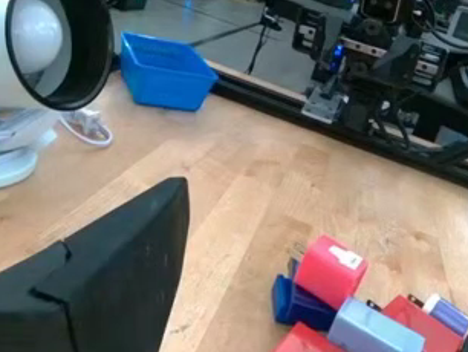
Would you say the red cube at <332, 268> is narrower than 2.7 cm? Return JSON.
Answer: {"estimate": false}
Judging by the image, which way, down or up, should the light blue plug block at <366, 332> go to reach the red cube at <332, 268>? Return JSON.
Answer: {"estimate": "up"}
